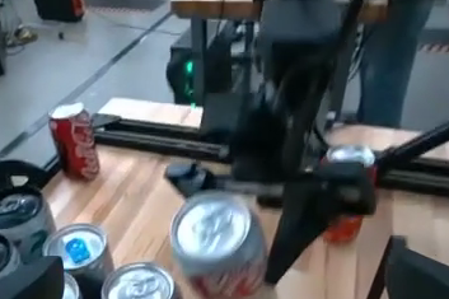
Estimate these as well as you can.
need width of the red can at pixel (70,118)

Roughly 2.3 in.

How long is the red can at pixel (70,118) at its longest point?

Looks like 4.9 in.

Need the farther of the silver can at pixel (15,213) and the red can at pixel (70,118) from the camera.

It would be the red can.

